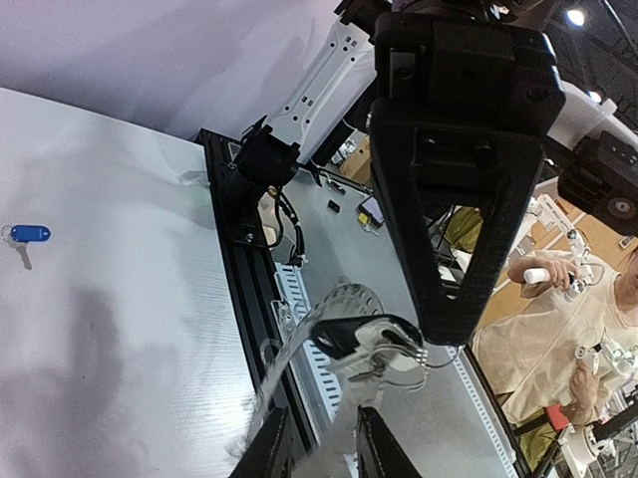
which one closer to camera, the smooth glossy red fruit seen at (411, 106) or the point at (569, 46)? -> No smooth glossy red fruit in view.
Do you have the person in sight? -> Yes.
